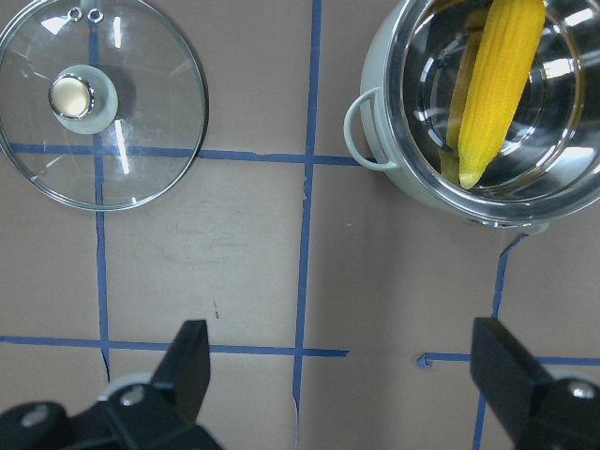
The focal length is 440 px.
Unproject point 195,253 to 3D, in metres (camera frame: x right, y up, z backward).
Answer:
(-0.133, -0.036, -0.521)

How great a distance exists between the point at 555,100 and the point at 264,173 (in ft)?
1.029

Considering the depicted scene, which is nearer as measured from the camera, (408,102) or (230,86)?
(408,102)

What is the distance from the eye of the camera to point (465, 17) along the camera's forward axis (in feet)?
1.422

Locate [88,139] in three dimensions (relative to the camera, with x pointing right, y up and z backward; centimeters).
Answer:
(-24.8, 9.5, -49.5)

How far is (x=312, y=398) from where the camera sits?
1.829 ft

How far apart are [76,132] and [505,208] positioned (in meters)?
0.457

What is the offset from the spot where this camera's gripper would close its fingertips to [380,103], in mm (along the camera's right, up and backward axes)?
(49, 139, -209)

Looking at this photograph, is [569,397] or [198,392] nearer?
[569,397]

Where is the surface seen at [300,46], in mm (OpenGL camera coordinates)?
(-8, 194, -480)

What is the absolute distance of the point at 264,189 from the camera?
1.668ft

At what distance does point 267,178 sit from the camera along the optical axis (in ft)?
1.661

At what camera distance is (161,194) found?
508mm

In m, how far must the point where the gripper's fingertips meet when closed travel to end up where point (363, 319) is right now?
0.392

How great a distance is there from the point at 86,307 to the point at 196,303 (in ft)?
0.435

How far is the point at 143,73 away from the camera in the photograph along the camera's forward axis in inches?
19.01

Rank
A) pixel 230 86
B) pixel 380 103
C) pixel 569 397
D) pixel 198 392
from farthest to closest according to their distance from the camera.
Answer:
pixel 230 86 > pixel 380 103 > pixel 198 392 > pixel 569 397

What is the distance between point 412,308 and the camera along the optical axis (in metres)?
0.538

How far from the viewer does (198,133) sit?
0.495m

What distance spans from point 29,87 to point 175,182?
0.622ft

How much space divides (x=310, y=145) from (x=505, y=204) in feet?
0.715

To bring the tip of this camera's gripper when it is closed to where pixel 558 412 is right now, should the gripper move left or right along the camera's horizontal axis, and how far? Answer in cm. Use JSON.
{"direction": "right", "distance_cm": 4.1}

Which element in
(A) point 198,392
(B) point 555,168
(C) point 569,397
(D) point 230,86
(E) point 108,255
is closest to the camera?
(C) point 569,397

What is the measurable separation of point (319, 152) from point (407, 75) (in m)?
0.126

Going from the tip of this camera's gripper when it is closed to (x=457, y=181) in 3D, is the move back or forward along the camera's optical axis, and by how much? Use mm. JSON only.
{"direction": "forward", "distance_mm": 287}

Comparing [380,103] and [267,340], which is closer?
[380,103]

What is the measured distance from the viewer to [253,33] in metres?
0.477
